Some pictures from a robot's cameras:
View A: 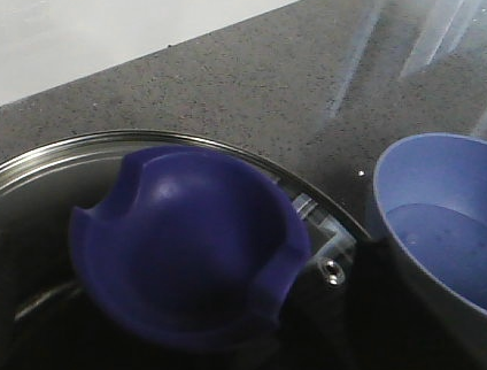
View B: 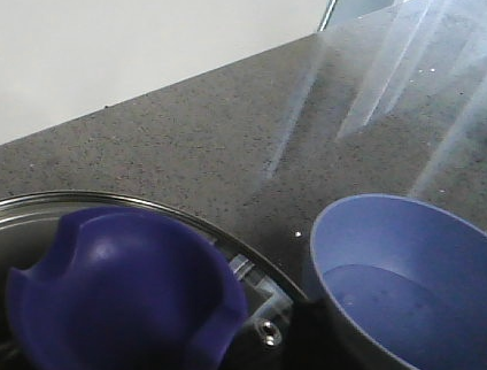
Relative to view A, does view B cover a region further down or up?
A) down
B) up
B)
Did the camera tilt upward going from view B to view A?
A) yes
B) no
B)
